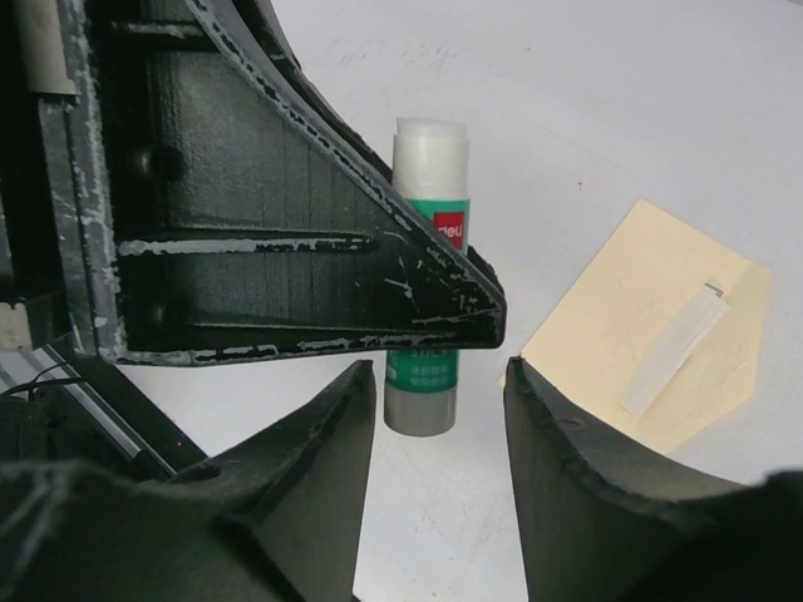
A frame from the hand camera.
how much to nudge the hand left or right for the pale white strip at <674, 351>
I need it in cm.
Answer: right 19.5 cm
Looking down the gripper's axis, how far ahead of the tips is the pale white strip at <674, 351>? I need it in cm.
Answer: approximately 17.8 cm
